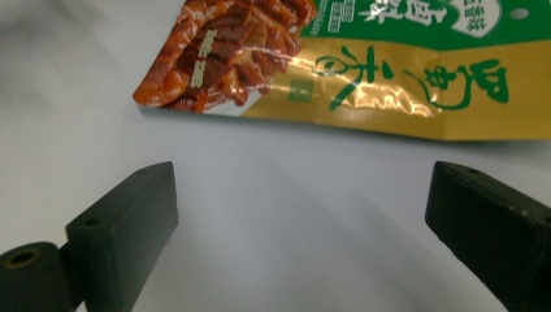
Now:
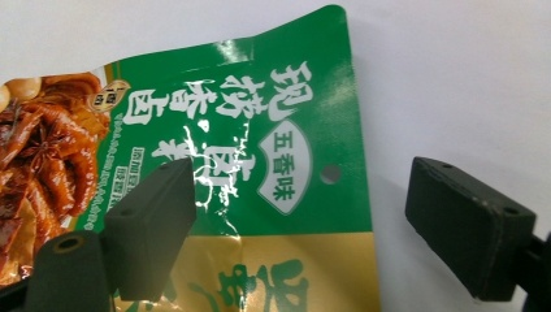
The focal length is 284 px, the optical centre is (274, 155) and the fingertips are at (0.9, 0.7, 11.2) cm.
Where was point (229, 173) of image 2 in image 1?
[426, 16]
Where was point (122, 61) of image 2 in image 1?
out of view
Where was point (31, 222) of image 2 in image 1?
[261, 27]
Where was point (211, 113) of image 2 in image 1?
out of view
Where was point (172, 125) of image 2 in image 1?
out of view
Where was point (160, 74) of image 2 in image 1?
out of view
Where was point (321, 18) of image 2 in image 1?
out of view
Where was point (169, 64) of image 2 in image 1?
out of view
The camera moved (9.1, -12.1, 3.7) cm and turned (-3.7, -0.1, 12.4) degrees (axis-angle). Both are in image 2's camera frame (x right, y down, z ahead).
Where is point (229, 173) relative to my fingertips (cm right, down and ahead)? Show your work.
In image 1: (426, 16)
Lens distortion: small
Corrected for the turn = (426, 16) rotated by (3.7, 0.1, -12.4) degrees = (396, -39)
Disparity in y = -39 - 173 = -212 px
Pixels from centre = -39 - 155 = -194 px
Depth = (focal length * move down - pixels from centre * move ahead) / disparity = (284 * (-12.1) - (-194) * 3.7) / (-212) = (-3436.4 - (-717.8)) / (-212) = -2718.6 / (-212) = 12.8 cm
Right of the camera = (x - centre x) * depth / focal length = (229 - 274) * 12.8 / 284 = -2.0 cm
Down from the camera = (y - centre y) * depth / focal length = (173 - 155) * 12.8 / 284 = 0.8 cm
Offset = (right, down, depth) - fingertips = (-2.0, 0.8, 12.8) - (0.9, 0.7, 11.2) = (-2.9, 0.1, 1.6) cm
If I closed now, would that point be between the fingertips? maybe
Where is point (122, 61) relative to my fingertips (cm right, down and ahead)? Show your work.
In image 1: out of view, so can't triangulate
Depth by eye ≈ 16.8 cm
Right of the camera = (x - centre x) * depth / focal length = (122 - 274) * 16.8 / 284 = -9.0 cm
Down from the camera = (y - centre y) * depth / focal length = (61 - 155) * 16.8 / 284 = -5.6 cm
Offset = (right, down, depth) - fingertips = (-9.0, -5.6, 16.8) - (0.9, 0.7, 11.2) = (-9.9, -6.3, 5.6) cm
If I closed now, would that point be between the fingertips? no
